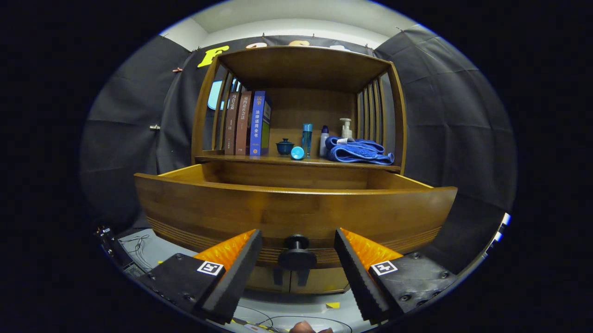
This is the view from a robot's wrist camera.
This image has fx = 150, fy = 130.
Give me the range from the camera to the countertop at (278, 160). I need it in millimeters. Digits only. 327
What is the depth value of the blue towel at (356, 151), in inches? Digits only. 14.3
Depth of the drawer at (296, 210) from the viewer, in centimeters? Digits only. 15.0
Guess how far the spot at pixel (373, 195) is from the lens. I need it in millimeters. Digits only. 149
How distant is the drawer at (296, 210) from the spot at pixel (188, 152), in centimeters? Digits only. 116.1
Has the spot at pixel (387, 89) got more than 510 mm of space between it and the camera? Yes
